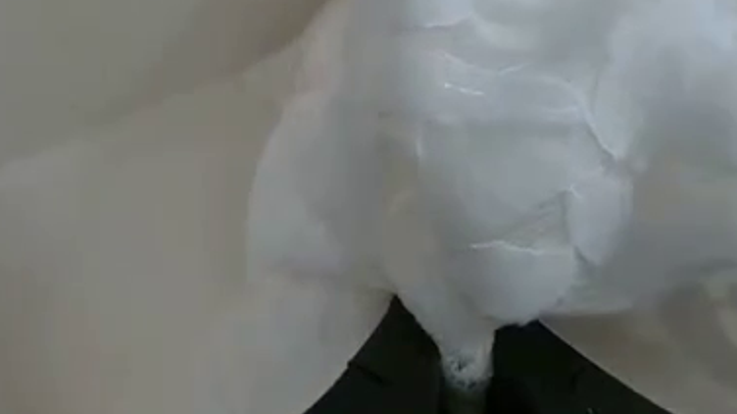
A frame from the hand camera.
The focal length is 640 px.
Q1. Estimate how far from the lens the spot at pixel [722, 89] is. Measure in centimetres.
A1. 9.4 cm

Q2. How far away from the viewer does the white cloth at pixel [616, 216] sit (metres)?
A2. 0.092 m

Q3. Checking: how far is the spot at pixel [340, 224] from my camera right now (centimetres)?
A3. 10.9 cm

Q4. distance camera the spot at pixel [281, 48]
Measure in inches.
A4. 10.7 in

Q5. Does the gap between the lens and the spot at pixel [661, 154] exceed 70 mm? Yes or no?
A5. Yes

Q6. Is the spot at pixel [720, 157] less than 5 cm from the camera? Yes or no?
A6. No

